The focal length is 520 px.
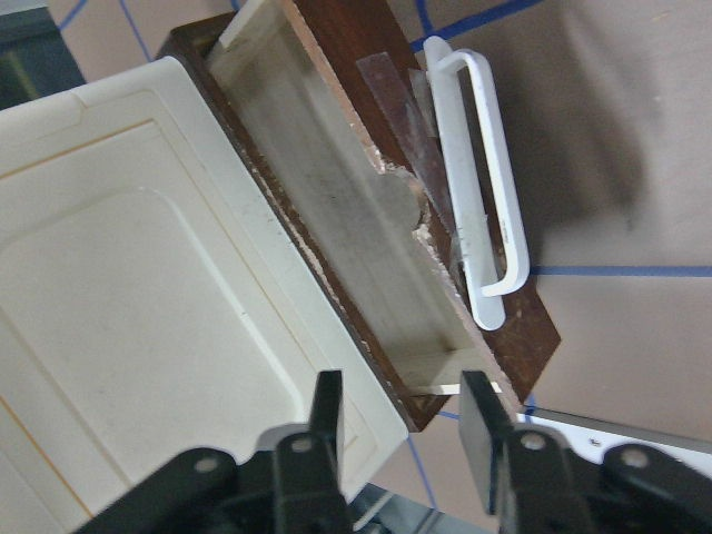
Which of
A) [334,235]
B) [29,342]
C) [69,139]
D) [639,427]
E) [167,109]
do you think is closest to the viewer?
[29,342]

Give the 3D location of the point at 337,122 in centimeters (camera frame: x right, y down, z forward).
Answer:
(-1.9, -9.9, 36.3)

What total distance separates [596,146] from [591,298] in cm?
15.2

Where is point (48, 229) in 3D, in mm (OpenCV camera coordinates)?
(-180, -20, 294)

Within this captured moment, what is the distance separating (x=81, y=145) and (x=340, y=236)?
0.585 ft

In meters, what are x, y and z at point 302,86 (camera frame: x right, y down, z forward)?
(-0.044, -0.126, 0.367)

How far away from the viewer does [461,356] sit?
404 mm

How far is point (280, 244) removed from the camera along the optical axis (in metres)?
0.368

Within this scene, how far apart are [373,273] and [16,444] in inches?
9.59

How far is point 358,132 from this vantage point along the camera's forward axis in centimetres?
30.7

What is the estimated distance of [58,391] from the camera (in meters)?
0.284

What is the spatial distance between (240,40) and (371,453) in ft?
0.997

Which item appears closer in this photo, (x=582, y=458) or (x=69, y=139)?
(x=582, y=458)

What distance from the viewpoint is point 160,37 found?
0.708m

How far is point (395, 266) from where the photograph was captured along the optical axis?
395 mm

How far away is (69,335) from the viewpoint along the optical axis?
0.291 meters

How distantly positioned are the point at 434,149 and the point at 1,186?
251 mm

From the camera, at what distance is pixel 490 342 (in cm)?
33.0

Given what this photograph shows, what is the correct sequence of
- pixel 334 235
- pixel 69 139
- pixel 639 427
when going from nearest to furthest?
pixel 69 139 → pixel 334 235 → pixel 639 427

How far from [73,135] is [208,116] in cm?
8.6

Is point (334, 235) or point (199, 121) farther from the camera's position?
point (334, 235)

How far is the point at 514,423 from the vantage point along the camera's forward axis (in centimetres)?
12.3

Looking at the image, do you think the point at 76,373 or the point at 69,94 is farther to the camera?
the point at 69,94
